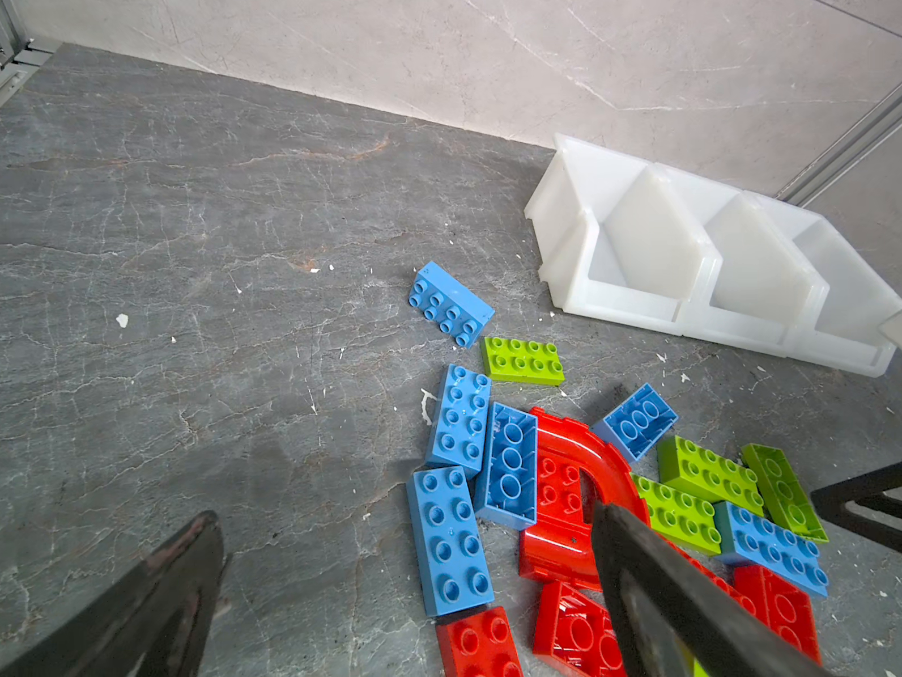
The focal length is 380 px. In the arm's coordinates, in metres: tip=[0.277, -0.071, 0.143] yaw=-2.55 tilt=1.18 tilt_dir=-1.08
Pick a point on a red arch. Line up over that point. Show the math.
Red arch: pixel (564, 497)
Going straight down, the gripper lands at: (348, 606)
Gap right in the image ≈ 0.127 m
Gap up in the image ≈ 0.052 m
Image right, in the arm's axes = (cos(yaw), sin(yaw)) = (cos(-2.55), sin(-2.55)) = (-0.830, -0.558)
Image up, in the arm's axes = (-sin(yaw), cos(yaw)) = (0.558, -0.830)
Move = gap right × image right + gap up × image up = 0.127 × (-0.830, -0.558) + 0.052 × (0.558, -0.830) = (-0.076, -0.114) m
Target = tip + move = (0.277, -0.071) + (-0.076, -0.114) = (0.201, -0.185) m
Length of the move = √((-0.076)² + (-0.114)²) = 0.137 m
Lined up to begin with (within 0.02 m)? 0.137 ≥ 0.02, so no
